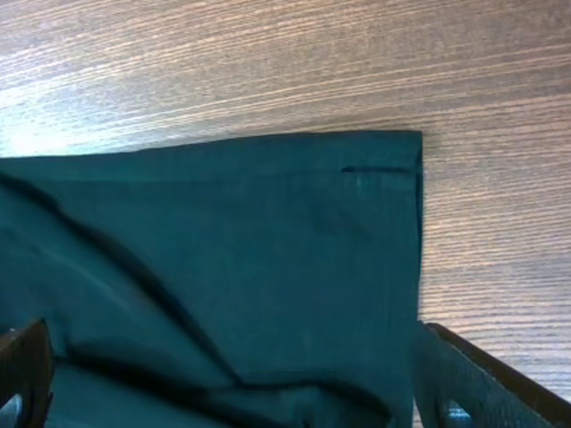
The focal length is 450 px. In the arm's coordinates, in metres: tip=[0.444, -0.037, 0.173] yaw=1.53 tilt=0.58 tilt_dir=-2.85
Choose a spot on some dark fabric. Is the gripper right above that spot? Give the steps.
Dark fabric: at (211, 261)
Going straight down, the gripper lands at: (304, 268)
Offset right in the picture ≈ -0.059 m
Offset up in the picture ≈ 0.004 m
Picture right, in the arm's axes = (cos(yaw), sin(yaw)) = (cos(1.53), sin(1.53)) = (0.041, 0.999)
Picture up, in the arm's axes = (-sin(yaw), cos(yaw)) = (-0.999, 0.041)
Move = offset right · picture right + offset up · picture up = -0.059 · (0.041, 0.999) + 0.004 · (-0.999, 0.041) = (-0.006, -0.059) m
Goal = tip + move = (0.444, -0.037) + (-0.006, -0.059) = (0.438, -0.096) m
Length of the move = √((-0.006)² + (-0.059)²) = 0.059 m
Lined up (within 0.02 m)? 0.059 ≥ 0.02, so no
